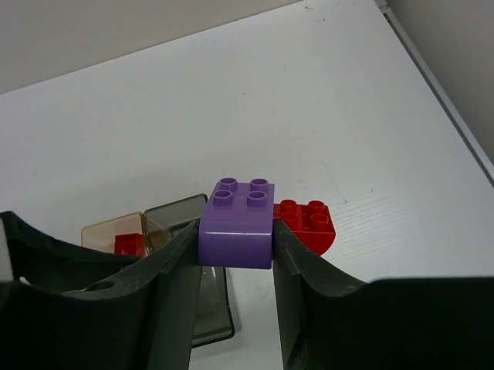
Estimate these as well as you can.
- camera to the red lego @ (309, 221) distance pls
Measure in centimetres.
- ~16.5 centimetres.
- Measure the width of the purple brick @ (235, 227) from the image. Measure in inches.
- ~1.2 inches.
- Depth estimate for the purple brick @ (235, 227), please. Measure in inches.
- ~5.1 inches.
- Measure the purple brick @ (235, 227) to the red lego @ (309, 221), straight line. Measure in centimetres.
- ~5.3 centimetres.
